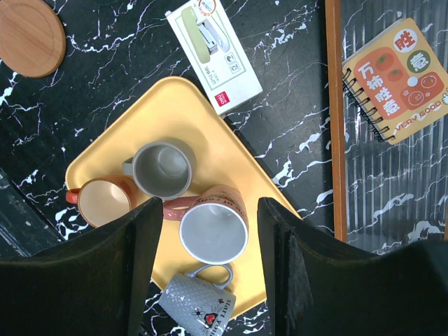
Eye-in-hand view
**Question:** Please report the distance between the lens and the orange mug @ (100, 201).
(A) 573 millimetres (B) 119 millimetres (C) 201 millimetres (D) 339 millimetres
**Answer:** (D) 339 millimetres

